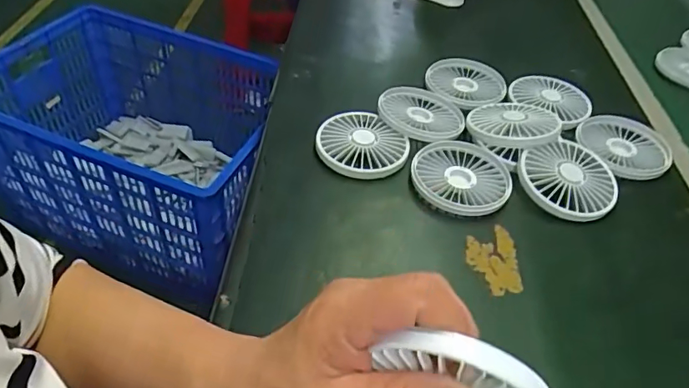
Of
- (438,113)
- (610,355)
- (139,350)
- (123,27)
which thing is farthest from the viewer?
(123,27)

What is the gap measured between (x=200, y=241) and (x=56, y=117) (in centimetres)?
57.1

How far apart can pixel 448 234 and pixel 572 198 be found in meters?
0.115

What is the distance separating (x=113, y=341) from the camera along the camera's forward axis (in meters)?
0.269

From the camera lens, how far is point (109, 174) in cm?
92.5

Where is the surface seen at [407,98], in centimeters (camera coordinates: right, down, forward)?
(6.7, -10.3, 54.4)

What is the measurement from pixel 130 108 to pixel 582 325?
4.288ft

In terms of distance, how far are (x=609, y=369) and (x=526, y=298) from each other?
70mm

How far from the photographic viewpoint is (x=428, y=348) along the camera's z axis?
7.95 inches

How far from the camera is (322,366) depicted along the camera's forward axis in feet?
0.693

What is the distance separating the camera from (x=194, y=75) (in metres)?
1.279

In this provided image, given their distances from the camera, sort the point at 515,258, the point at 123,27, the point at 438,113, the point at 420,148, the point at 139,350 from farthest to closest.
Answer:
the point at 123,27 > the point at 438,113 > the point at 420,148 > the point at 515,258 > the point at 139,350

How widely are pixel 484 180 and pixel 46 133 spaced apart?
2.645 ft

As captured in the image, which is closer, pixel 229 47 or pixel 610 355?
pixel 610 355

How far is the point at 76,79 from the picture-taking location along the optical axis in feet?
4.111

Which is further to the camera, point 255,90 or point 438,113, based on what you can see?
point 255,90

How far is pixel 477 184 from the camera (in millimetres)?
458

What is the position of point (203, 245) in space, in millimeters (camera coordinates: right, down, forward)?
(-292, 107, 1029)

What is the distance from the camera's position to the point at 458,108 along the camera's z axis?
0.541 m

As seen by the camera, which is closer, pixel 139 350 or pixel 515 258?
pixel 139 350

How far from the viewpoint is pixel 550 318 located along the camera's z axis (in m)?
0.370

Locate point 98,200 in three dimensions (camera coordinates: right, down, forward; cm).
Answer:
(-50.3, 1.4, 101.3)

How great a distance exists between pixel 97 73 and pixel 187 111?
9.28 inches
